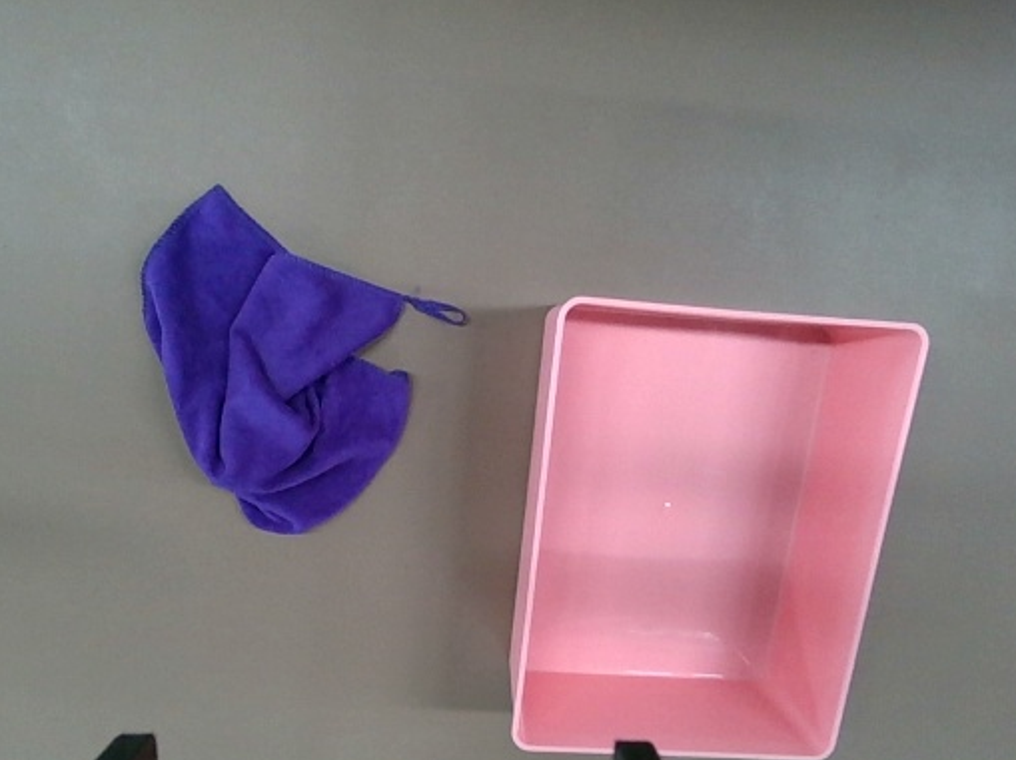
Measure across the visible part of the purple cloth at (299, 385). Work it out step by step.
Real size ≈ 20.6 cm
Edge pixels: (144, 300), (398, 440)
Size in pixels = √((398 - 144)² + (440 - 300)²) = 290 px
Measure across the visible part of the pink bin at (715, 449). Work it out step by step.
Real size ≈ 32.7 cm
Edge pixels: (693, 755), (737, 313)
Size in pixels = √((737 - 693)² + (755 - 313)²) = 444 px
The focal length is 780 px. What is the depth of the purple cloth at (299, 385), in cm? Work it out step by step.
Distance = focal length × real size / size in pixels = 780 × 20.6 / 290 = 55.4 cm
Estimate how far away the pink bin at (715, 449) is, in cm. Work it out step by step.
Distance = focal length × real size / size in pixels = 780 × 32.7 / 444 = 57.4 cm
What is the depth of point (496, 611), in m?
0.632
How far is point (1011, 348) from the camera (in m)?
0.592
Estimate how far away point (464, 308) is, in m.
0.571
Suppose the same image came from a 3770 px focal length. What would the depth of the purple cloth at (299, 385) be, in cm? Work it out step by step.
Distance = focal length × real size / size in pixels = 3770 × 20.6 / 290 = 267.8 cm
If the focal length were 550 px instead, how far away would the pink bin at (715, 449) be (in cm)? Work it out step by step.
Distance = focal length × real size / size in pixels = 550 × 32.7 / 444 = 40.5 cm
